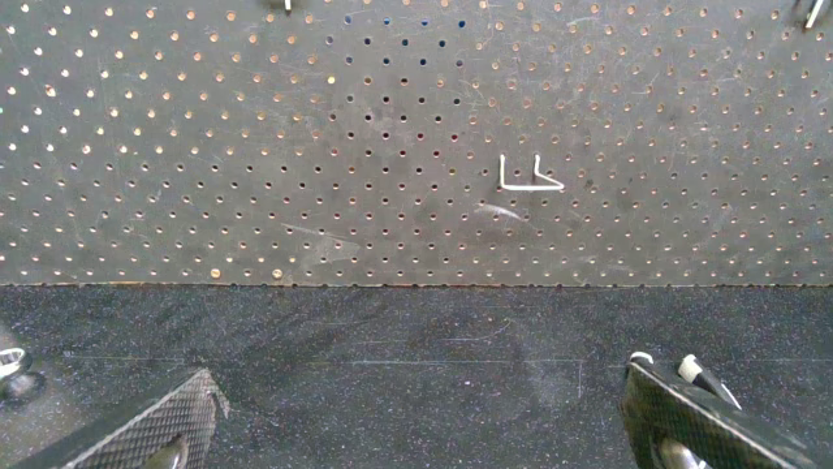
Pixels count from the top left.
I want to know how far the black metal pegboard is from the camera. 31.6 centimetres.
